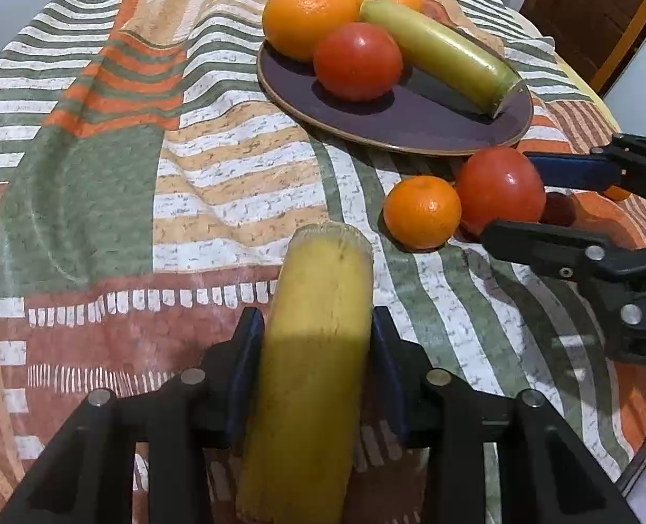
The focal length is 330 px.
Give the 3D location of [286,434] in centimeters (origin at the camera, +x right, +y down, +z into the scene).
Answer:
(-1.0, 4.7, 7.9)

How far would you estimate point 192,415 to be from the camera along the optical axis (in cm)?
6.6

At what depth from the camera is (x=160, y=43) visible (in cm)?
20.1

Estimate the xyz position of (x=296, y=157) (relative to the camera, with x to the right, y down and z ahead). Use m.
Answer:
(-0.013, -0.051, 0.152)

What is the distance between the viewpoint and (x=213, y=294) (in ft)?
0.384

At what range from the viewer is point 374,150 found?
0.163m

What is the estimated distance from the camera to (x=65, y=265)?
12.0 centimetres

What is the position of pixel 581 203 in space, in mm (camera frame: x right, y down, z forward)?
(176, -35, 166)

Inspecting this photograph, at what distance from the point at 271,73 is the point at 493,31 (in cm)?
27.2

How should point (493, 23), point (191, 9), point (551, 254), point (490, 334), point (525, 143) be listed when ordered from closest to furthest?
point (551, 254)
point (490, 334)
point (525, 143)
point (191, 9)
point (493, 23)

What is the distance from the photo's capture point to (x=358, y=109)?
17.4 centimetres

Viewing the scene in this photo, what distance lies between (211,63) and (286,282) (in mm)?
163

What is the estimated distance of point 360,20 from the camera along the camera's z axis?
166 millimetres

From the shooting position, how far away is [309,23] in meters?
0.156

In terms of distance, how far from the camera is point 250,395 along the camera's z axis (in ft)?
0.293

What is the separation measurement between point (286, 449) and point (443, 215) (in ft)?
0.339

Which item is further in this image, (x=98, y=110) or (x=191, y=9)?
(x=191, y=9)

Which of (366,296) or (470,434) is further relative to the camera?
(366,296)

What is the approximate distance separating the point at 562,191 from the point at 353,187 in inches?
5.65

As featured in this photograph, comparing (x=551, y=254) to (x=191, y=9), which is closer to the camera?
(x=551, y=254)

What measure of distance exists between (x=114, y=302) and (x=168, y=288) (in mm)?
30

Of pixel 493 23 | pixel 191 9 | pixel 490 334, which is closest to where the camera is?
pixel 490 334

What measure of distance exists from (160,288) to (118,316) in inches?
1.01
